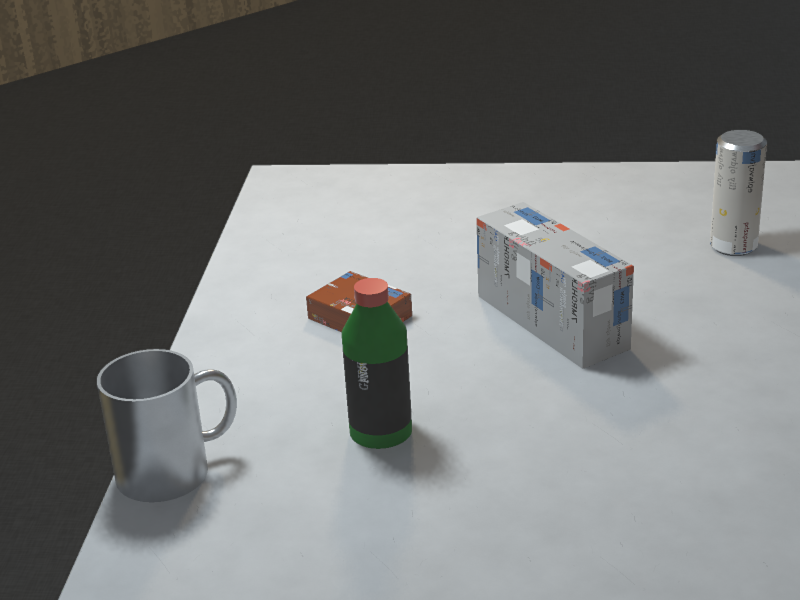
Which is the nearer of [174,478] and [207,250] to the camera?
[174,478]

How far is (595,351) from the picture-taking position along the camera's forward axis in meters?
1.358

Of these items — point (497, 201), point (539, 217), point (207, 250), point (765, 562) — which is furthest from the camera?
point (207, 250)

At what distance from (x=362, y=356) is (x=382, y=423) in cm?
7.3

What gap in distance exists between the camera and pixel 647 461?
4.013 feet

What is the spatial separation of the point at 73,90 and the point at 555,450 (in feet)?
10.481

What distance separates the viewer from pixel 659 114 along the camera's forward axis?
3744 mm

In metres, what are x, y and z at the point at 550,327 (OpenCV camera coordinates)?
(0.152, 0.028, 1.386)

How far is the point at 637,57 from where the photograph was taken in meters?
4.138

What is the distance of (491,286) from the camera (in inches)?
57.62

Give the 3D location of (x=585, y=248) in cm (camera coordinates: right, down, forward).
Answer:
(18.5, -5.1, 137.3)

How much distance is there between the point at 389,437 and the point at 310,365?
0.552ft

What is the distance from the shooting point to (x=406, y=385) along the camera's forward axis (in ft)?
4.087

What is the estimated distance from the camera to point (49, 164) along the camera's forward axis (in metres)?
3.656

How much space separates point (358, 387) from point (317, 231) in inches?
17.88

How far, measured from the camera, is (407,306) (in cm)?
145.3

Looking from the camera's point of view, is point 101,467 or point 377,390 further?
point 101,467
